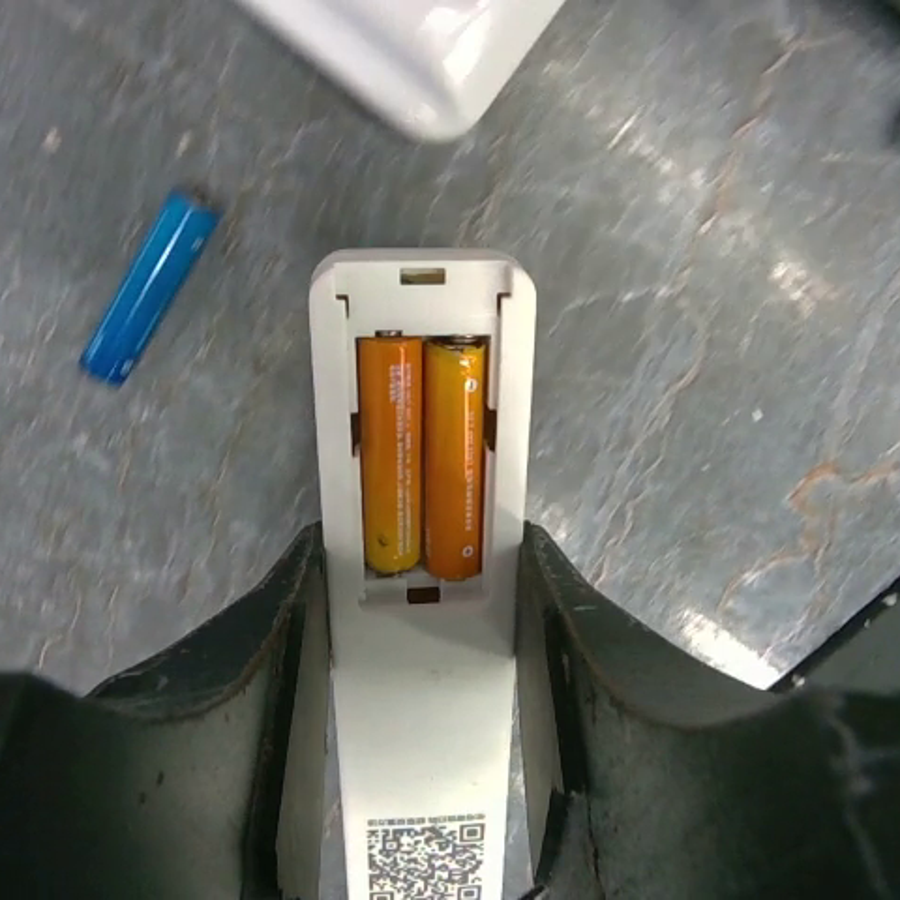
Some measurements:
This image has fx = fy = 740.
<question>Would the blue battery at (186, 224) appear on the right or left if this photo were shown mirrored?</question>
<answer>right</answer>
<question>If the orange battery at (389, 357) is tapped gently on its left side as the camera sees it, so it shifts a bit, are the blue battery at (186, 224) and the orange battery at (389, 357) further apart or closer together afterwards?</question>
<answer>further apart</answer>
